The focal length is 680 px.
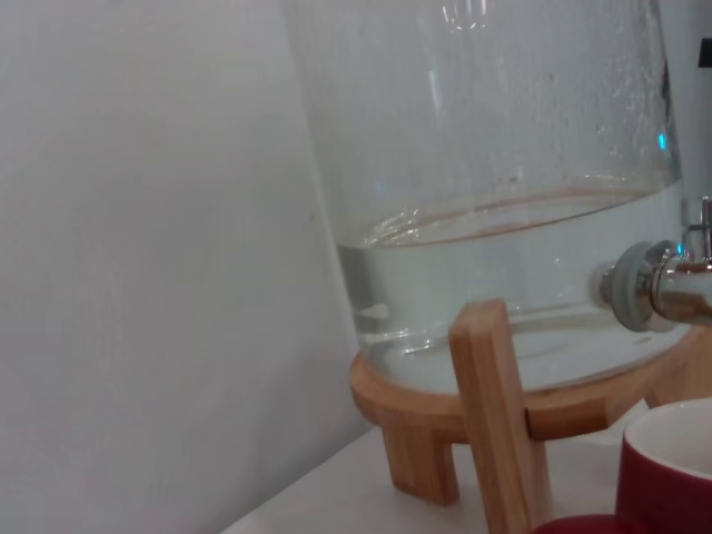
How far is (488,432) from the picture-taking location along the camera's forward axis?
22.4 centimetres

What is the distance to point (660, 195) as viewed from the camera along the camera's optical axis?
25.7 centimetres

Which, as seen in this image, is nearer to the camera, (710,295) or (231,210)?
(710,295)

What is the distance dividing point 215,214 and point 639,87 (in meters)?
0.250

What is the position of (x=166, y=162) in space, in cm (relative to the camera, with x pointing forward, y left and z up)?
(38.8, 10.4, 6.1)

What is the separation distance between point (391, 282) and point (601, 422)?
95 millimetres

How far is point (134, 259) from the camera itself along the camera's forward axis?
37.4cm

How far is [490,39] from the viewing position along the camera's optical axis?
25.0 cm

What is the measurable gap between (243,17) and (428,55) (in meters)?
0.205

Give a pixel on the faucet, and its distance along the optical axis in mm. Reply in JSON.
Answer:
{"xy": [658, 286], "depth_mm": 243}

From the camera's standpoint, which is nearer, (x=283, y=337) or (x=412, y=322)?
(x=412, y=322)

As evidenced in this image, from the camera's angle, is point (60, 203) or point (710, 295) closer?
point (710, 295)

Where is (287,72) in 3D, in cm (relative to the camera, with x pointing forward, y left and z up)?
(45.2, 4.0, 13.1)

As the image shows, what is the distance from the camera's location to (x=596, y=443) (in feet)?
1.363

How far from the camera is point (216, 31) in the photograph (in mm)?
411

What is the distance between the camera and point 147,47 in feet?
1.241

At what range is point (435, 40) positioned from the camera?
0.850ft

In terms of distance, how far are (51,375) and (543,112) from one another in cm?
26.4
